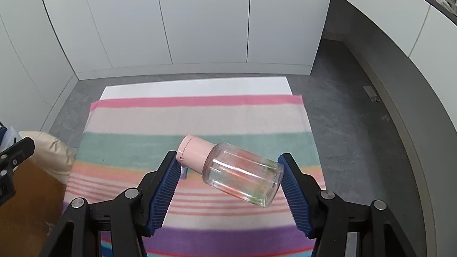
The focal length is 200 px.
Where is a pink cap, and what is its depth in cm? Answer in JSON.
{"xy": [194, 149], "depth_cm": 10.7}
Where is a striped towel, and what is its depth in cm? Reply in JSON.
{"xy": [220, 250], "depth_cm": 25.4}
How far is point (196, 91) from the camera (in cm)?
49.1
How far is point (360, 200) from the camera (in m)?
0.672
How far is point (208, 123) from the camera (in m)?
0.425
